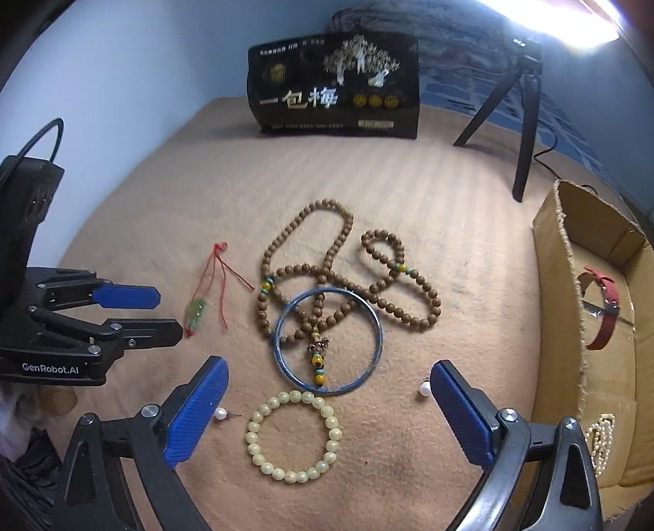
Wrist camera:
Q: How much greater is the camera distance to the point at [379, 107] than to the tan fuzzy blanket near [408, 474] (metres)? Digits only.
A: 0.175
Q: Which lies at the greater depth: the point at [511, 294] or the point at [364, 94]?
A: point at [364, 94]
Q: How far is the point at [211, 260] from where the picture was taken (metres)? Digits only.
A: 0.216
